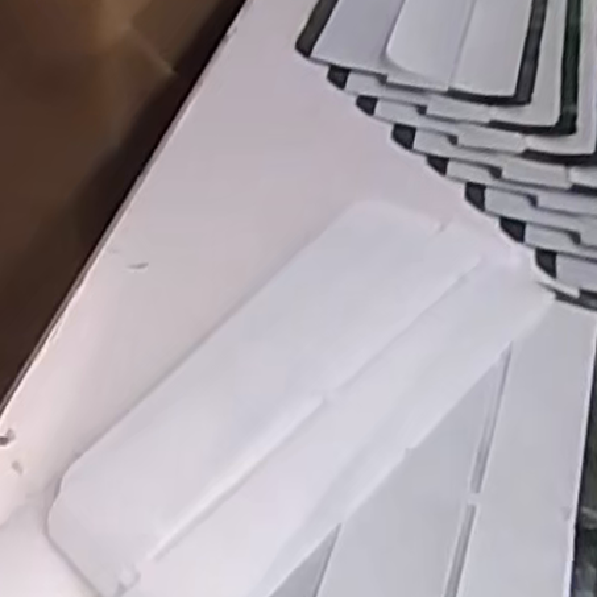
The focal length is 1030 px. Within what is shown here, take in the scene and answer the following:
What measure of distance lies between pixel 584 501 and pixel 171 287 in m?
0.17

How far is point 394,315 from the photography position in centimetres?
39.5

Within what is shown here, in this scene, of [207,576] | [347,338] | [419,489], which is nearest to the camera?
[207,576]

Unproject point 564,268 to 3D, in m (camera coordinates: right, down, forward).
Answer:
(0.112, -0.013, 0.442)

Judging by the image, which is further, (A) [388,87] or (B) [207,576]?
(A) [388,87]

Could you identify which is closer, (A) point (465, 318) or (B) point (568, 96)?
(A) point (465, 318)

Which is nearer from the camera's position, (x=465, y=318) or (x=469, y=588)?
(x=469, y=588)

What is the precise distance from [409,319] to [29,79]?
42.1 centimetres

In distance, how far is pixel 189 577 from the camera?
0.30 m

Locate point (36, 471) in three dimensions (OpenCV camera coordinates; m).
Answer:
(-0.083, 0.055, 0.322)

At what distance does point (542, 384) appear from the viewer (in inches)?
14.92

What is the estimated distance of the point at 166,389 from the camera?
1.150ft

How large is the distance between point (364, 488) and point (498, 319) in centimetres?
10.3

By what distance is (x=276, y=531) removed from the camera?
0.32 m

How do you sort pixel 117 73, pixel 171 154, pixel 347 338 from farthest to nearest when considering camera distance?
1. pixel 117 73
2. pixel 171 154
3. pixel 347 338

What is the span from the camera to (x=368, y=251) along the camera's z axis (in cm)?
42.6

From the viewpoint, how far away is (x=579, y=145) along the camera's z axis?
48.7 cm

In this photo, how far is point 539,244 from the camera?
1.481 feet

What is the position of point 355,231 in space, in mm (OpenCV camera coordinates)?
(24, -28, 434)

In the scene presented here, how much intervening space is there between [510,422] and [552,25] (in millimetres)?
290

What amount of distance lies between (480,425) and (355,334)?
0.06 m

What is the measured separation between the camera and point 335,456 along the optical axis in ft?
1.12

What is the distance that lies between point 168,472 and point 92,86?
429 millimetres
